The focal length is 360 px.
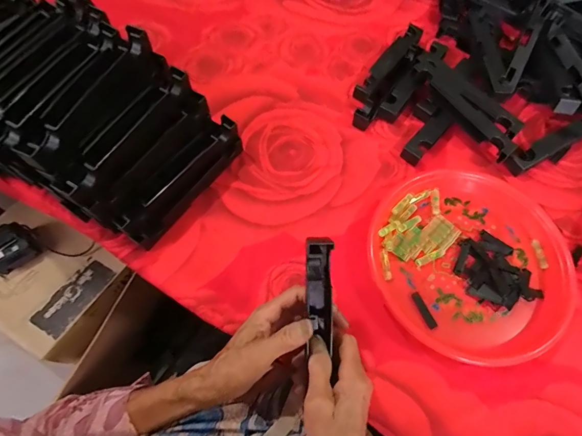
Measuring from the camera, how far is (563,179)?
20.39 inches

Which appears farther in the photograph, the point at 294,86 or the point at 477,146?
the point at 294,86

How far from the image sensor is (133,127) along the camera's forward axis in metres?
0.421

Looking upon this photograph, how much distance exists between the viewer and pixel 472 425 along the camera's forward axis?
37.5cm

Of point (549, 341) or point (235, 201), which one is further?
point (235, 201)

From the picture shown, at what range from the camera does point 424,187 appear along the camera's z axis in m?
0.504

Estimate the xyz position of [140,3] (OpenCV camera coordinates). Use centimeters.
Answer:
(-26.7, -38.6, 67.6)

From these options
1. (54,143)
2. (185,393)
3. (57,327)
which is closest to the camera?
(185,393)

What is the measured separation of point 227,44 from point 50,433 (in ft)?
1.952

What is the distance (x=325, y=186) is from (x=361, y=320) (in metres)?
0.197

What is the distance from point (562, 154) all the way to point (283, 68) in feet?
1.569

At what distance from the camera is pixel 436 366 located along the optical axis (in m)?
0.401

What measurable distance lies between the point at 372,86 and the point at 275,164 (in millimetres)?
212

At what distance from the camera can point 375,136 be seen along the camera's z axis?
0.562m

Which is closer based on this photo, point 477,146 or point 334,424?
point 334,424

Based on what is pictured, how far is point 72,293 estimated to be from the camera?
76.9 cm

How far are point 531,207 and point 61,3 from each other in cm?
67.6

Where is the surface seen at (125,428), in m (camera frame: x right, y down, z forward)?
(-0.157, 0.202, 0.362)

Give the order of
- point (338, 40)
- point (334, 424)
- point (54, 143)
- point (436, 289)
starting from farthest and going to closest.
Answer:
point (338, 40)
point (436, 289)
point (54, 143)
point (334, 424)

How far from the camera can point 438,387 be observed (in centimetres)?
39.2

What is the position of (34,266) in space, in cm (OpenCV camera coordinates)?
(-51.8, 9.8, 78.7)

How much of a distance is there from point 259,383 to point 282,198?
0.786 ft

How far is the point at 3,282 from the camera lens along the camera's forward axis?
77.7cm
